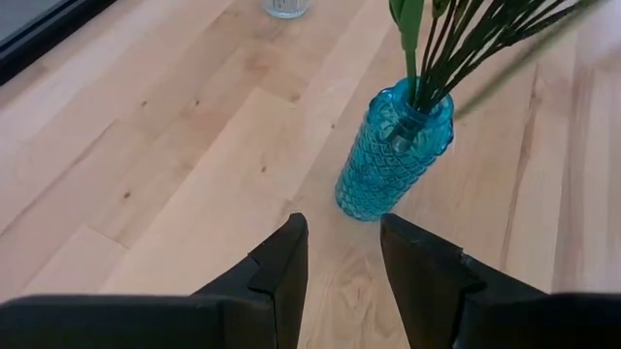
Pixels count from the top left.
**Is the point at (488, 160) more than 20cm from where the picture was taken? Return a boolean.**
true

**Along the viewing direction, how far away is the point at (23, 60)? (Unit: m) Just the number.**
0.314

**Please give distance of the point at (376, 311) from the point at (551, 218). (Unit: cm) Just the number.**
20.1

